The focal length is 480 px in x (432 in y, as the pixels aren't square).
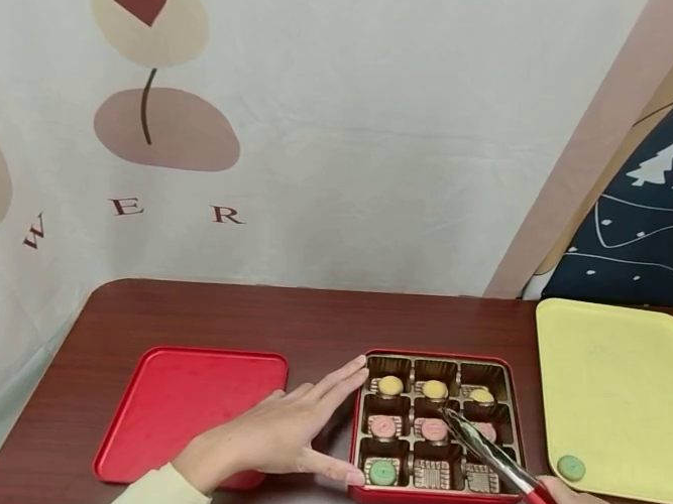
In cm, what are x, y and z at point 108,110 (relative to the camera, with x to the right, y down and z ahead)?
(-22.8, -15.6, 52.2)

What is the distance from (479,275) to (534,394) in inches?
7.76

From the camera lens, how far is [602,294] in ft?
2.279

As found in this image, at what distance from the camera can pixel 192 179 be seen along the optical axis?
0.580 metres

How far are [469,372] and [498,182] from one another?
26.3 cm

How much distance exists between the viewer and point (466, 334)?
0.646 m

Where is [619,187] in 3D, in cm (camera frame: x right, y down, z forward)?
(34.9, -8.9, 57.0)

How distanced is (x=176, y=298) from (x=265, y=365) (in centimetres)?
18.8

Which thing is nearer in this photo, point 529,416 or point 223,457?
point 223,457

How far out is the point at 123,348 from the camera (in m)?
0.627

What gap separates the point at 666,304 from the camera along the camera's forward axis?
0.704 meters

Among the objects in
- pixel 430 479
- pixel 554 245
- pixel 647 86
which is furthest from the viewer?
pixel 554 245

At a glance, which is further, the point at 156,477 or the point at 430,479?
the point at 430,479

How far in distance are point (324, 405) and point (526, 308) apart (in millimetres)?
377

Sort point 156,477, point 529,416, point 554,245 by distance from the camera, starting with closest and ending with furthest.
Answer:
1. point 156,477
2. point 529,416
3. point 554,245

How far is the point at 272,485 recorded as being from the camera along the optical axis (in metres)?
0.501

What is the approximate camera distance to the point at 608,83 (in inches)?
17.55

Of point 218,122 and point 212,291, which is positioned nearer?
point 218,122

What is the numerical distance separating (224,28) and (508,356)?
515mm

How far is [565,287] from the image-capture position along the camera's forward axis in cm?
68.6

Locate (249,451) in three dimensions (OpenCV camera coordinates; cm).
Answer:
(-7.8, 19.8, 41.5)

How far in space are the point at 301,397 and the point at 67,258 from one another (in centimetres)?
36.1

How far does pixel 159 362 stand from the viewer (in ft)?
2.003
